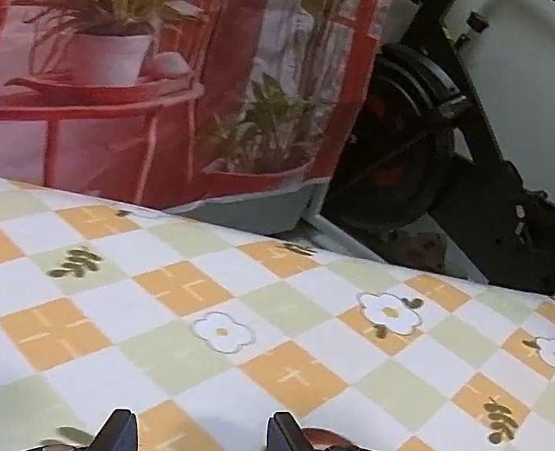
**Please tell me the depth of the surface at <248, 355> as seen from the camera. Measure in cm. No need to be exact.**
37 centimeters.

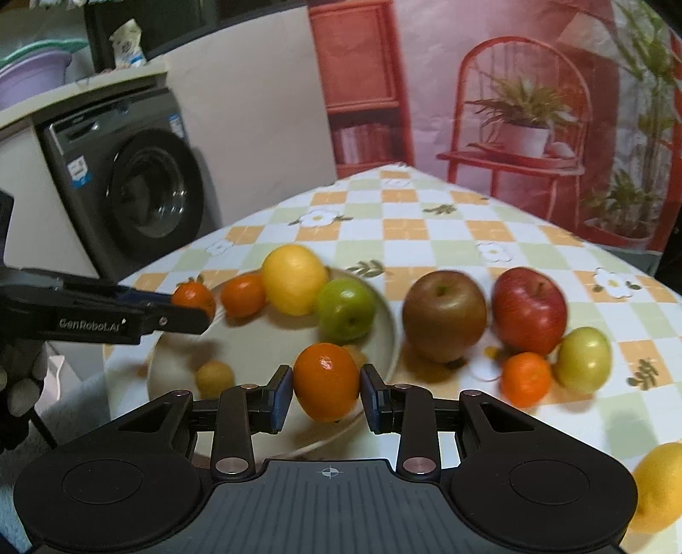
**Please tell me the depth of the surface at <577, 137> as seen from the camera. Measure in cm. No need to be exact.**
58 centimeters.

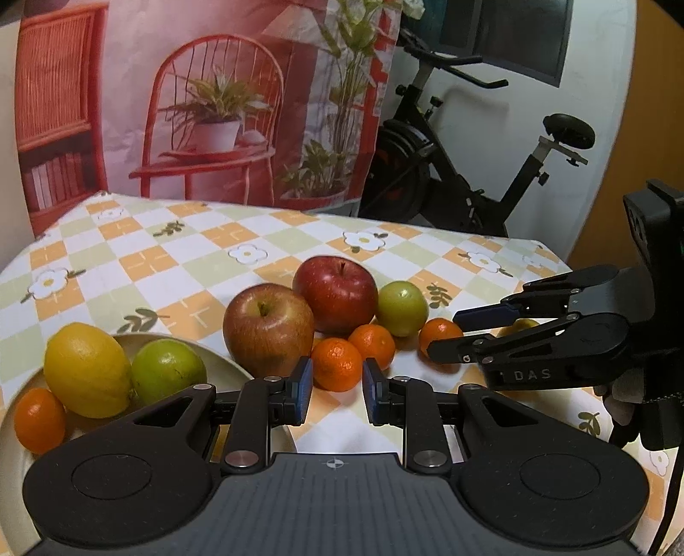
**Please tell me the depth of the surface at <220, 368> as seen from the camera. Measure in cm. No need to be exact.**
20 centimeters.

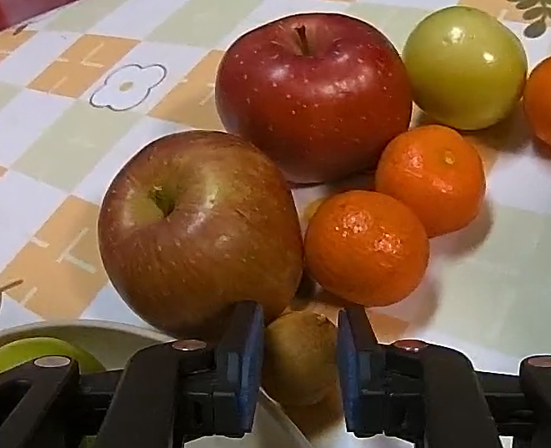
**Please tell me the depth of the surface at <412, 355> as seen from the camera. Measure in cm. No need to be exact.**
12 centimeters.

